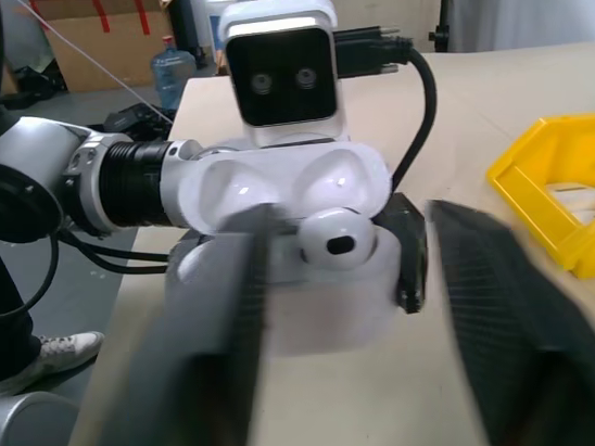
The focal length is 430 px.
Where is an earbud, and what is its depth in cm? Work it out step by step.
Location: (336, 236)
Edge pixels: (299, 239), (375, 239)
Size in pixels = 375 - 299 = 76 px
True size ≈ 1.9 cm
Depth = focal length * true size / size in pixels = 430 * 1.9 / 76 = 10.8 cm
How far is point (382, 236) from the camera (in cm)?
11.1
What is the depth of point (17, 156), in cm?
24.7
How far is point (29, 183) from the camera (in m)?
0.243
